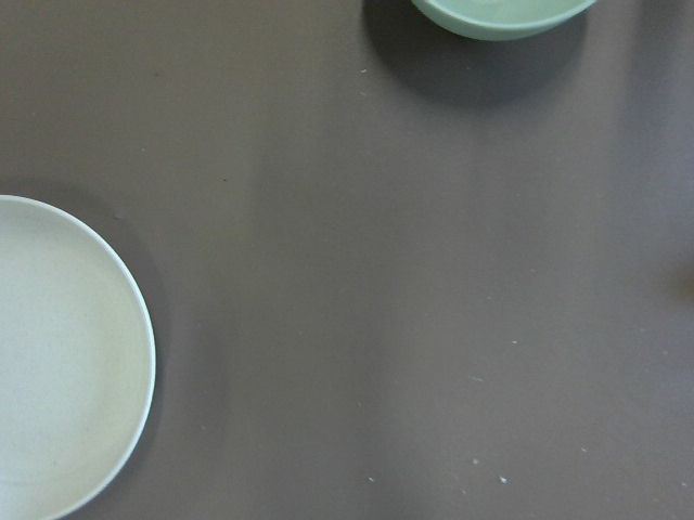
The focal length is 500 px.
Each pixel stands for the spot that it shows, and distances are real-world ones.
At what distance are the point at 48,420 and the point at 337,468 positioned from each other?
0.189m

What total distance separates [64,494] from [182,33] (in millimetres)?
301

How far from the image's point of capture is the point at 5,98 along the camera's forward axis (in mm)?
329

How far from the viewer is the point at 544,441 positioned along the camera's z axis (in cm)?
30.2

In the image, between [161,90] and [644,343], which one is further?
[161,90]

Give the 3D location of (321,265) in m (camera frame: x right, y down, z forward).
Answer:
(-0.017, 0.005, 0.312)

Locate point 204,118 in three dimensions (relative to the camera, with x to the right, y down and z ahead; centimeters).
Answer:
(-9.1, -8.9, 31.9)

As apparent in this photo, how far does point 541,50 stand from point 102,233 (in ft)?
0.980

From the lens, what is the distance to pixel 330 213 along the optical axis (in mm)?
312

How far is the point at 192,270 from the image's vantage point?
319 millimetres

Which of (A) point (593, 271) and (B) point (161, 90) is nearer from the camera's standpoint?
(A) point (593, 271)

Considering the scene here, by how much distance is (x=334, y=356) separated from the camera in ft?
1.021

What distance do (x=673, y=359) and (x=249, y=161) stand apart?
0.283 meters

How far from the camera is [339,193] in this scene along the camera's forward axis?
0.312m

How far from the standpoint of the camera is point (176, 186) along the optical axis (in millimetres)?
320

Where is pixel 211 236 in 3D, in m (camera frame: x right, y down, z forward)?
(-0.086, -0.014, 0.318)

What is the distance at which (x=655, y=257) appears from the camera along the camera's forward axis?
29.8 centimetres

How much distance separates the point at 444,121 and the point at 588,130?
86 mm

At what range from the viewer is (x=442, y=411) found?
1.005 ft

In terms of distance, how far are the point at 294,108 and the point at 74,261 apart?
0.562 feet
